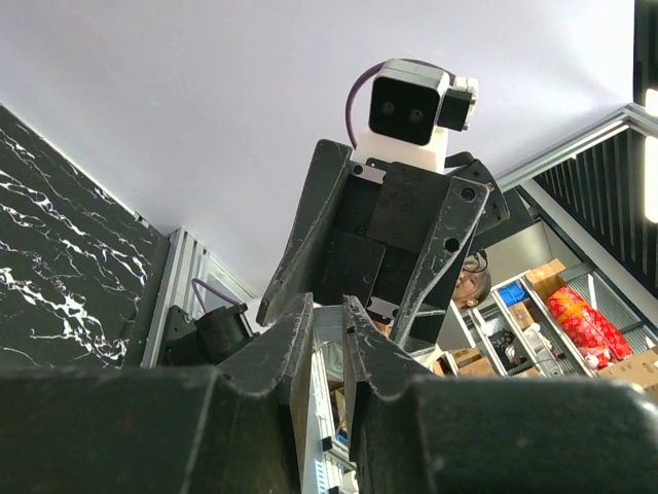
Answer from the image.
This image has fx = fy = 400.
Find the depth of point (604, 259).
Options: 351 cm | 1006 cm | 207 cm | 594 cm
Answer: 351 cm
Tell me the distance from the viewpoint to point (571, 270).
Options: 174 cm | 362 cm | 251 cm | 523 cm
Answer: 362 cm
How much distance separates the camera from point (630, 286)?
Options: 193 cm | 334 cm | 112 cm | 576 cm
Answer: 334 cm
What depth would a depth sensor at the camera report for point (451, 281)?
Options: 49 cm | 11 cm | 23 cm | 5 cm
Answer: 23 cm
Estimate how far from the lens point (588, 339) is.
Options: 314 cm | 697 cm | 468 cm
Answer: 314 cm
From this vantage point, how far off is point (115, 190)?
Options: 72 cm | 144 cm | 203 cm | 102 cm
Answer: 72 cm
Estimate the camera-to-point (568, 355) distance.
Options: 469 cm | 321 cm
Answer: 321 cm
